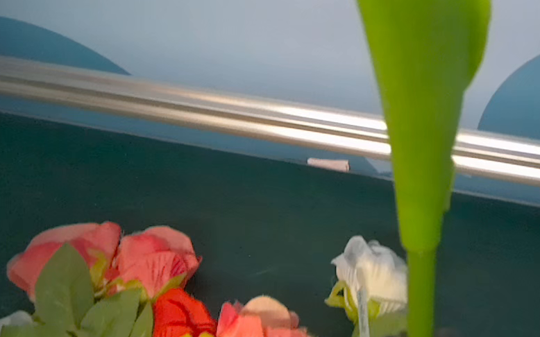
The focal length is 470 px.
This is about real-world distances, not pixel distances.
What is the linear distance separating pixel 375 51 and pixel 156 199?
520 mm

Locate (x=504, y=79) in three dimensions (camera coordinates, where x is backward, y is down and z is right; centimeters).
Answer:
(-40.2, -7.8, 22.2)

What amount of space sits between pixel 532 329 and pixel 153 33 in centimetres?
47.1

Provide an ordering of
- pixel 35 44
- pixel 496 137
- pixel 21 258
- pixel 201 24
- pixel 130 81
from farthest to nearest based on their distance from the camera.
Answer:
pixel 35 44 → pixel 130 81 → pixel 201 24 → pixel 21 258 → pixel 496 137

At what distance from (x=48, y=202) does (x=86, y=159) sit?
62 millimetres

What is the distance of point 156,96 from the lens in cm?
55.0

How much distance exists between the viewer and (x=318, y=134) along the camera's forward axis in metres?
0.488

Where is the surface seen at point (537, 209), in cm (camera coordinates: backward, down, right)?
(-46.0, 4.5, 28.8)

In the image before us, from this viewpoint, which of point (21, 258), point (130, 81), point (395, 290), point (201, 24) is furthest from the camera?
point (130, 81)

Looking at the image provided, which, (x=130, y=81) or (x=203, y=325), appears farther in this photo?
(x=130, y=81)

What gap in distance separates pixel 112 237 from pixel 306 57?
22.9cm

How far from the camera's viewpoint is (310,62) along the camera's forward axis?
1.588ft

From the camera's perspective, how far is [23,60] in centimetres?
62.0

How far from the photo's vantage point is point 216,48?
0.524 meters

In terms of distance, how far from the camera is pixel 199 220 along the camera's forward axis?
20.84 inches

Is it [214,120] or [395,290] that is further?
[214,120]

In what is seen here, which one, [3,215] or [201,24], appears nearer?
[201,24]

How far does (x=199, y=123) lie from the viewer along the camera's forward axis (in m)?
0.536

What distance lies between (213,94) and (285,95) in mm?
75

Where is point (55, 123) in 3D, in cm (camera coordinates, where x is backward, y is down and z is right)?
(-68.2, -6.0, -25.5)

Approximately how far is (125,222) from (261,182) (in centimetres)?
13.7

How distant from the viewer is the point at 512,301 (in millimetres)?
399

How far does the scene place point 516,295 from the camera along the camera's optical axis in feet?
1.319
